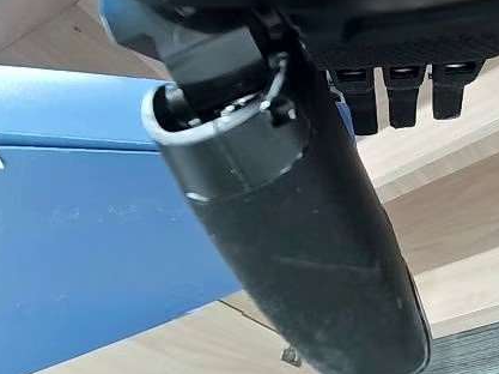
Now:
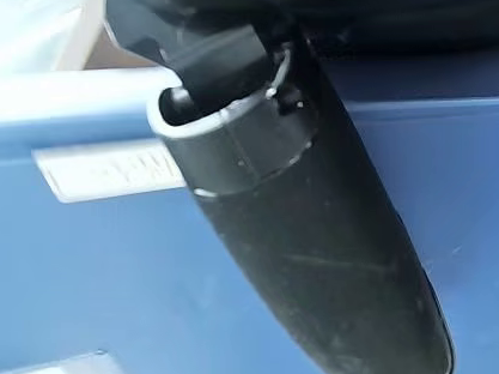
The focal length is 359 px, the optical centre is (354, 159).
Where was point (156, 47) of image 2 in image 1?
on the gripper
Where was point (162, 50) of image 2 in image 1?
on the gripper
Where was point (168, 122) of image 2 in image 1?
on the gripper
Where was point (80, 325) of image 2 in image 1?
out of view
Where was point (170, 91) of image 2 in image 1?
on the gripper
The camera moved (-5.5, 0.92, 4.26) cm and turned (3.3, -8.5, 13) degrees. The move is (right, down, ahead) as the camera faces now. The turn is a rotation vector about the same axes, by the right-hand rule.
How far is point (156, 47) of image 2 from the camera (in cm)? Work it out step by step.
In image 1: it moves with the camera, so can't triangulate
Estimated depth ~ 6.0 cm
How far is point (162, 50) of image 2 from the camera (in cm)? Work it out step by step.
In image 1: it moves with the camera, so can't triangulate
Estimated depth ~ 5.9 cm
